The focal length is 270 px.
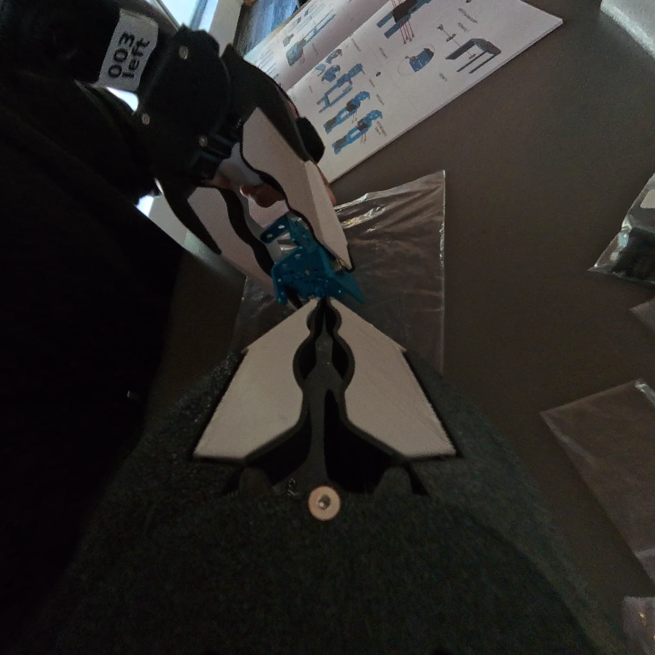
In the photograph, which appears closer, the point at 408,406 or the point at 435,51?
the point at 408,406

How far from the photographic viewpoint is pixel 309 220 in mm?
159

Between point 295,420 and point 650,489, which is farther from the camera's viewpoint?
point 650,489

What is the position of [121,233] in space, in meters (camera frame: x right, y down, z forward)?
(-0.218, -0.100, 0.291)

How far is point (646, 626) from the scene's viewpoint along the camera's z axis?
0.299 feet

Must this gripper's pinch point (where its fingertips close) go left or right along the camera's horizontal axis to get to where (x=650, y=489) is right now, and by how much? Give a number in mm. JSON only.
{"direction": "right", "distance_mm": 120}

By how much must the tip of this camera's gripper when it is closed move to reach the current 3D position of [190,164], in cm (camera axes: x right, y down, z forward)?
(-8.3, -8.5, 1.7)

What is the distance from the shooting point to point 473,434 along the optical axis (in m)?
0.068

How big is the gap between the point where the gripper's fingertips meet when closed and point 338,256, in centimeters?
3.0

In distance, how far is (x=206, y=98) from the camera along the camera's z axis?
0.508 ft

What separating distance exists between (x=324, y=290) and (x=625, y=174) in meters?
0.170

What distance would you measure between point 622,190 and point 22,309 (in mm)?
392

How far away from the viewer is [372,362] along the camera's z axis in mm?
90

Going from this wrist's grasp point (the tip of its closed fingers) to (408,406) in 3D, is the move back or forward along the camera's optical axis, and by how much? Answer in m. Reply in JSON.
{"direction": "back", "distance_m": 0.077}

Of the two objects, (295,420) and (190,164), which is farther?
(190,164)

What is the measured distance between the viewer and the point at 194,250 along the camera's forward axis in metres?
0.343

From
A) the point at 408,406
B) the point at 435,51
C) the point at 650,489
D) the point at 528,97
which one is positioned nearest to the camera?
the point at 408,406

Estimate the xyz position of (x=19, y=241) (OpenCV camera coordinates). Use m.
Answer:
(-0.236, -0.066, 0.211)

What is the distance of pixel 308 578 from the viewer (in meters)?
0.043

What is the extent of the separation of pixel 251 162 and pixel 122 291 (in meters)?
0.214

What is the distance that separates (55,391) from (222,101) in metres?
0.247

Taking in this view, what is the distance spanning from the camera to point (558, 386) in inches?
4.94

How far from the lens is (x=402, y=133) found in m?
0.233

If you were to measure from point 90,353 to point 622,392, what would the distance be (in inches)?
14.20

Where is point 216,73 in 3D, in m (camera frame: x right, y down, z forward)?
(-0.060, -0.138, 0.150)

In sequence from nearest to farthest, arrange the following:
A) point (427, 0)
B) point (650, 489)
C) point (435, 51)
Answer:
point (650, 489)
point (435, 51)
point (427, 0)

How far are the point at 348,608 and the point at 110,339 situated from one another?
30.9 cm
